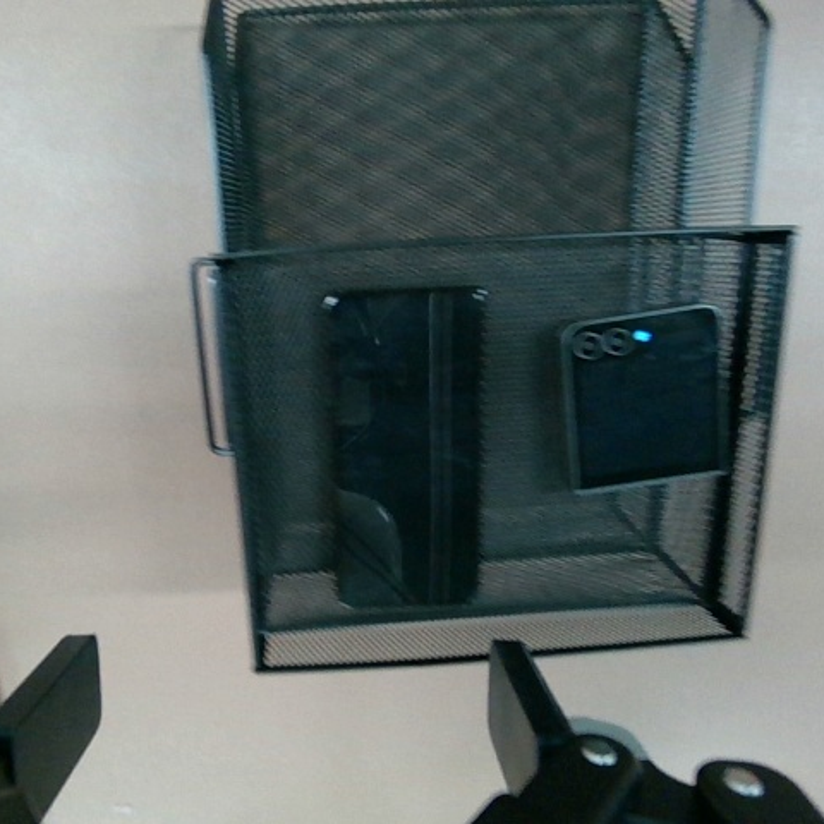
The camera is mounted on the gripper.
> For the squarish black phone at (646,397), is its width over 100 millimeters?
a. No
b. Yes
a
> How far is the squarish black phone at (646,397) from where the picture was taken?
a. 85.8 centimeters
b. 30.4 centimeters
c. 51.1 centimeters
b
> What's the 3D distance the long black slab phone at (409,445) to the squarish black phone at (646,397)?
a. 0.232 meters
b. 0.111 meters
b
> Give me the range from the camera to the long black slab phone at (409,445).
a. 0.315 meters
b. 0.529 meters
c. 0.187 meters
a
